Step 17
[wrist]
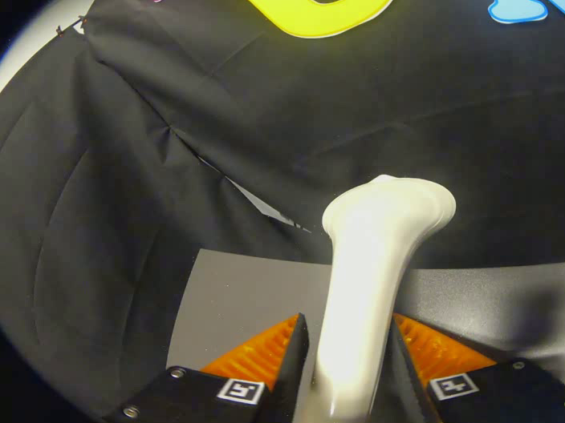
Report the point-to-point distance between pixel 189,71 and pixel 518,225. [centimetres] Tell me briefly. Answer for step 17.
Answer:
About 93.0 cm apart.
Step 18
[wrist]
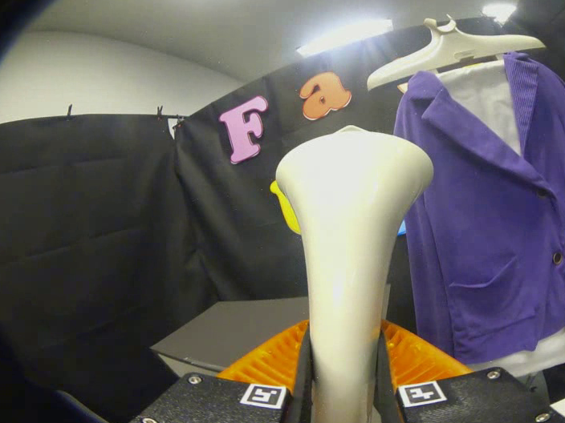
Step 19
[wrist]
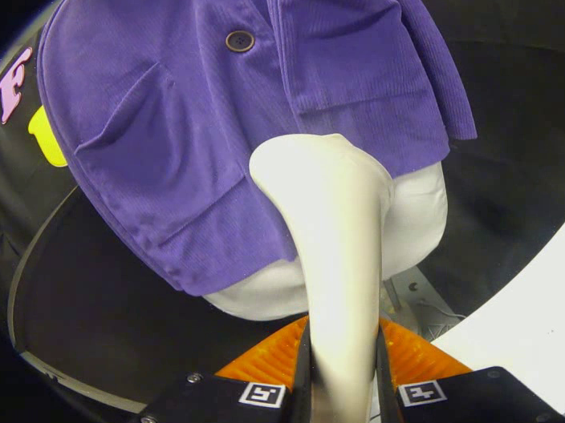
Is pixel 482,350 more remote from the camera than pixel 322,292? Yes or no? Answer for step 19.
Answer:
yes
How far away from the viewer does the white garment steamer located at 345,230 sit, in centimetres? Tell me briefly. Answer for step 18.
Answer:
Depth: 11.6 cm.
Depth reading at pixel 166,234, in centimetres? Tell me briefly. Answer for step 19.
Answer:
24.2 cm from the camera.
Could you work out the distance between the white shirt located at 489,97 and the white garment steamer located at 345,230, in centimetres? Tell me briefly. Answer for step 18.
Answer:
Just about 39.3 cm.
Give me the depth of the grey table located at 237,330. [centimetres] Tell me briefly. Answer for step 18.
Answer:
53.3 cm, roughly.
